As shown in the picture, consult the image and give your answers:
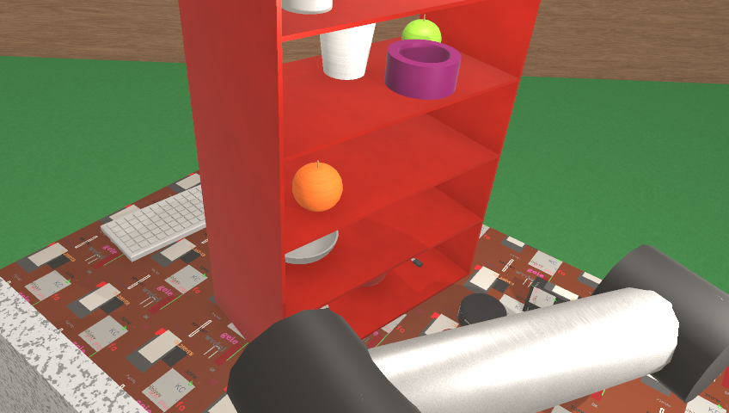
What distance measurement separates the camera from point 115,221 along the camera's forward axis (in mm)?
1149

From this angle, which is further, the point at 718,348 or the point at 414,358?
the point at 718,348

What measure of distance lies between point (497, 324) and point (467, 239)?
650 mm

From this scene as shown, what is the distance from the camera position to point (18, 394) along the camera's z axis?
1.133 ft

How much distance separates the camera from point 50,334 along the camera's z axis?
28.9cm

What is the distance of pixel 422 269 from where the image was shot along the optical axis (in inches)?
43.97

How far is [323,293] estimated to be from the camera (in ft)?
2.787

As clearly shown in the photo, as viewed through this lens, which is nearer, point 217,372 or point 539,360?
point 539,360

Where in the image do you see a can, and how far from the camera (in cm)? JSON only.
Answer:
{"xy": [480, 309], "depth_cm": 100.1}

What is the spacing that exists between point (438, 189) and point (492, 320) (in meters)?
0.662

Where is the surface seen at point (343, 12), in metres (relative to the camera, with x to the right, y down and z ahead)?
(-0.024, -0.217, 0.618)

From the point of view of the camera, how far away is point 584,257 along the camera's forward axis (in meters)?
2.382

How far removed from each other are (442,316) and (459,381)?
64.4 centimetres

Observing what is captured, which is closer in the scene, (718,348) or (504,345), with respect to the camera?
(504,345)

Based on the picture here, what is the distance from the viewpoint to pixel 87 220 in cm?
233.0

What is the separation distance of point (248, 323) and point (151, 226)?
1.233 feet

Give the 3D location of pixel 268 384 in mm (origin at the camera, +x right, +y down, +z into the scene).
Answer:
(-63, 117, 363)

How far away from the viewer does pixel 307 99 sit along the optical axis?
2.465ft
